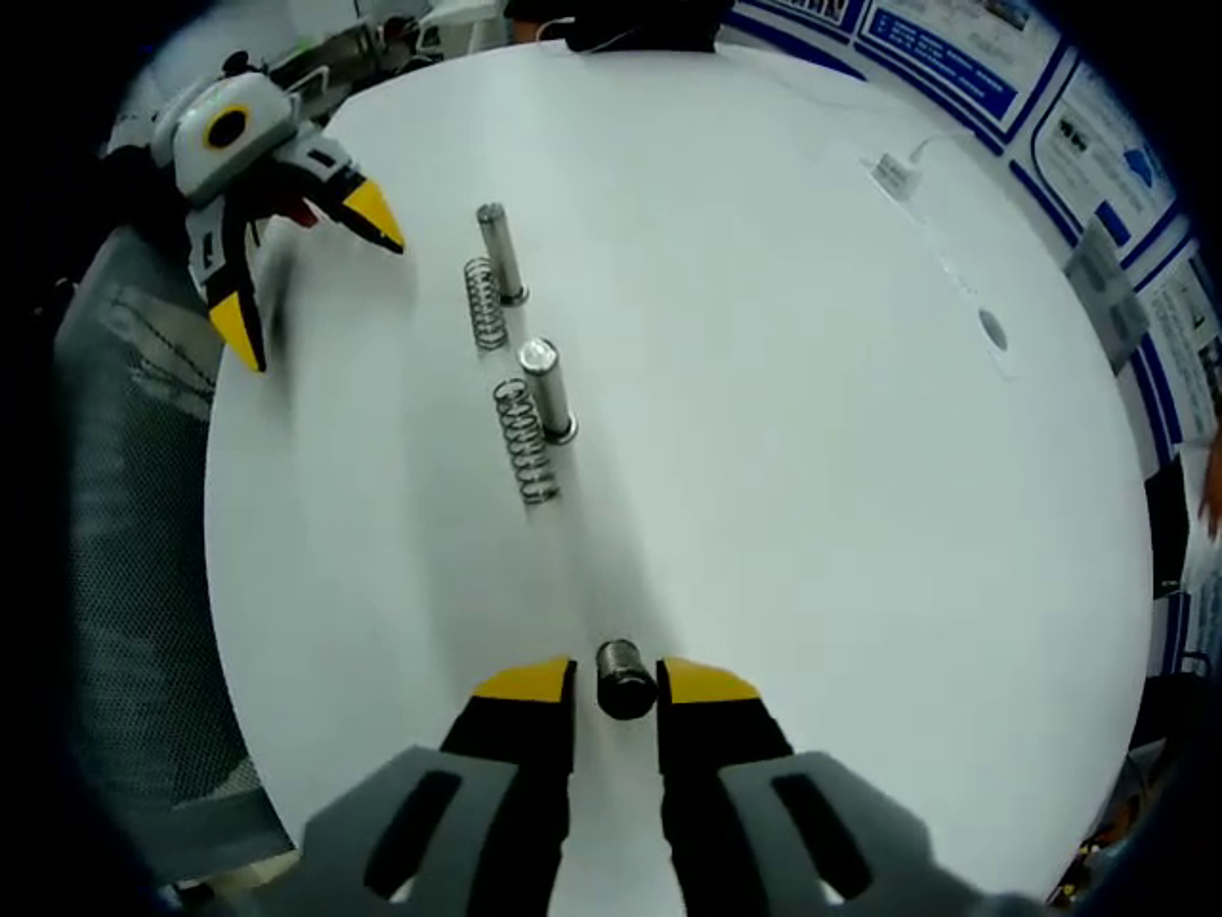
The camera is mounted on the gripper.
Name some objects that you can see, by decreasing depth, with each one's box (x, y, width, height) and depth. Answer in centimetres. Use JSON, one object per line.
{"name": "metal coil spring", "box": [464, 258, 44, 94], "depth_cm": 17.8}
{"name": "metal coil spring", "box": [493, 378, 66, 126], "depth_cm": 16.8}
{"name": "silver metal pin", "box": [477, 203, 52, 103], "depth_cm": 13.0}
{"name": "silver metal pin", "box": [517, 338, 60, 107], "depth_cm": 11.2}

